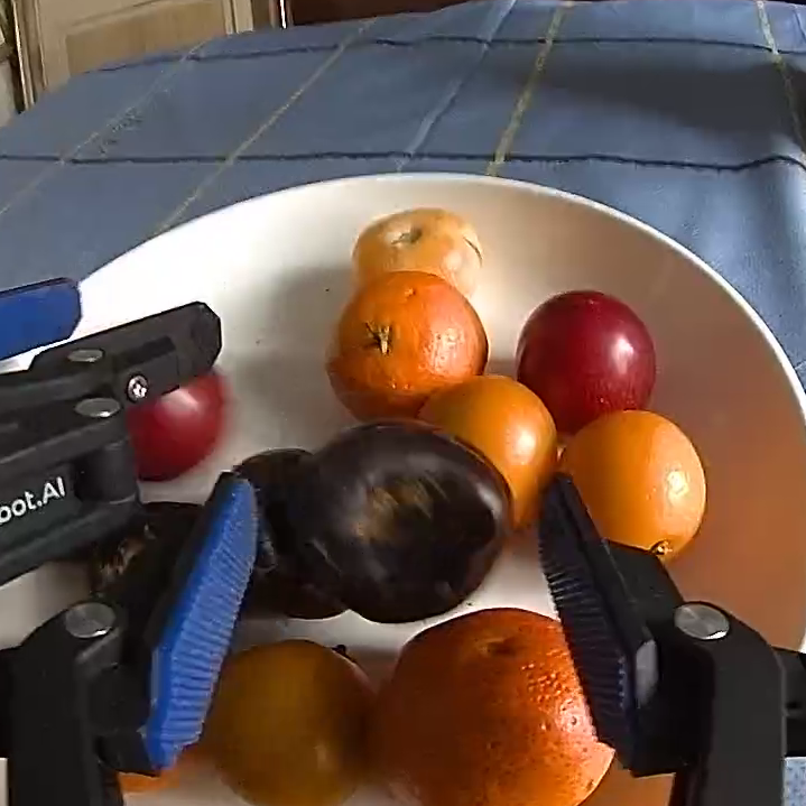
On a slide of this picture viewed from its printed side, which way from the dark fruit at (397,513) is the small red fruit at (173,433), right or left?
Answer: left
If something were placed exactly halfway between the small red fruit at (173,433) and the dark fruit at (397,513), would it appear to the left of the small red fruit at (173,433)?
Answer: no
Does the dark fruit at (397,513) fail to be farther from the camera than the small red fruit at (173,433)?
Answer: yes
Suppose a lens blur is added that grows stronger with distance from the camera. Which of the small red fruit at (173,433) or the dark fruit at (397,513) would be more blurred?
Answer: the small red fruit
